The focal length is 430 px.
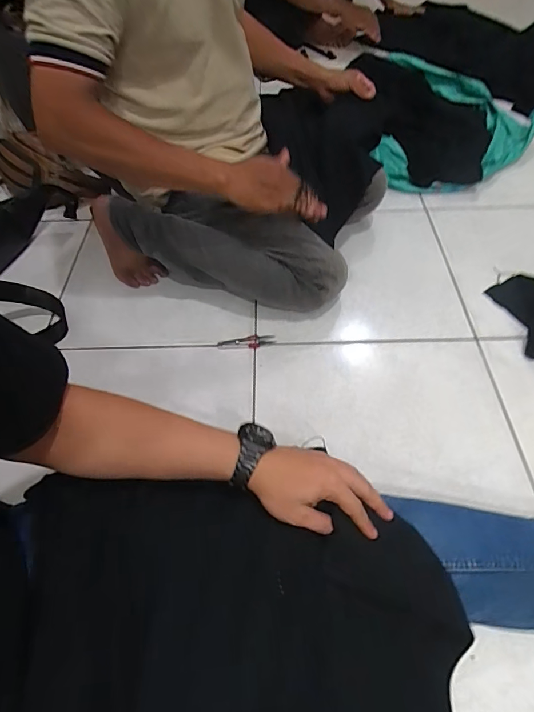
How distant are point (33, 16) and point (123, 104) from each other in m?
0.182

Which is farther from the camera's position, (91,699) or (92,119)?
(92,119)

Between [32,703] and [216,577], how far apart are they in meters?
0.168

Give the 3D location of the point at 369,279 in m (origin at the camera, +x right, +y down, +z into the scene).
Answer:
(0.202, -0.152, 0.843)

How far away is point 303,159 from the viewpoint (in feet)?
3.446

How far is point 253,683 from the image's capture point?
36.1cm

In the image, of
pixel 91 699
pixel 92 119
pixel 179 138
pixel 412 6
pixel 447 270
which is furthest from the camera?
pixel 412 6

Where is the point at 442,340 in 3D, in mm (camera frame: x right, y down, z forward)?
(311, -28, 753)

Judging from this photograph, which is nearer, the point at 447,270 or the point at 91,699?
the point at 91,699

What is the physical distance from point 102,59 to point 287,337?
0.488 metres

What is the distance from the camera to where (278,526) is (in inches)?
16.82

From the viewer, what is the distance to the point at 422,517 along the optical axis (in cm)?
48.6

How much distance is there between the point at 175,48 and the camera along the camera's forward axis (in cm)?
65.8

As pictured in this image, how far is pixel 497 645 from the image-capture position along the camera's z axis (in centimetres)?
48.3

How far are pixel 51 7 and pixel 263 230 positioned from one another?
1.319 ft

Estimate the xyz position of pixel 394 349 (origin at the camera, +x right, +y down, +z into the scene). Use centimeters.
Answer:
(22.5, -1.2, 74.9)

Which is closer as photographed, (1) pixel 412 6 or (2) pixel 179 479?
(2) pixel 179 479

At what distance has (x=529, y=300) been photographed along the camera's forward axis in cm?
77.8

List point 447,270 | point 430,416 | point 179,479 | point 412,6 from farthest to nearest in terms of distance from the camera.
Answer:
1. point 412,6
2. point 447,270
3. point 430,416
4. point 179,479

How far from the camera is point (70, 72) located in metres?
0.551

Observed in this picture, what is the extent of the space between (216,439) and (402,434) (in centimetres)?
33.6

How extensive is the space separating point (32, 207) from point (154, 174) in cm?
51.5

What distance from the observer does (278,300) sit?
0.772 m
